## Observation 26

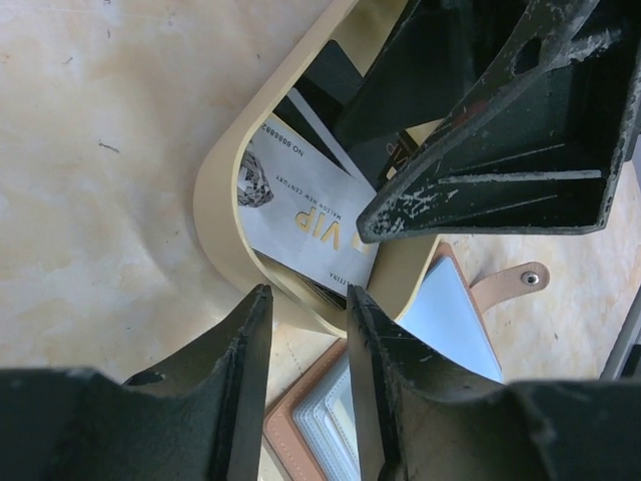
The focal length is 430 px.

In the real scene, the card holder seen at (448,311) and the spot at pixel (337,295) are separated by 87 millimeters, point to point.
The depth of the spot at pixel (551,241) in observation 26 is 370 millimeters.
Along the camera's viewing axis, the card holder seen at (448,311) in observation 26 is 255 millimeters out.
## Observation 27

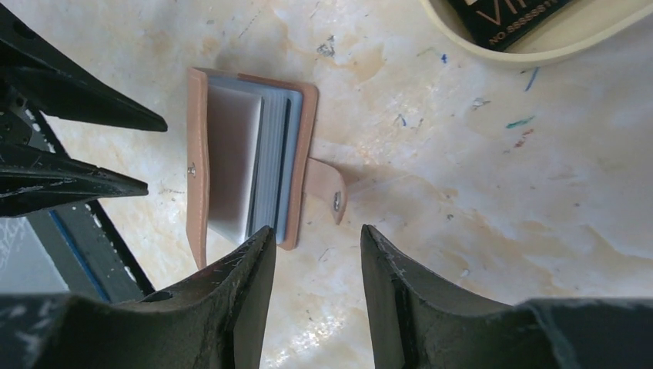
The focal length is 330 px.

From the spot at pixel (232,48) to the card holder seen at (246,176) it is 84 millimeters.
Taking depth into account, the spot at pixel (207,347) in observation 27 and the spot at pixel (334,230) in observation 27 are 145 millimeters apart.
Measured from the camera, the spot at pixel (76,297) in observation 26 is 148 millimeters away.
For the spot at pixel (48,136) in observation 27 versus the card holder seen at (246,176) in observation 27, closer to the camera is the card holder seen at (246,176) in observation 27.
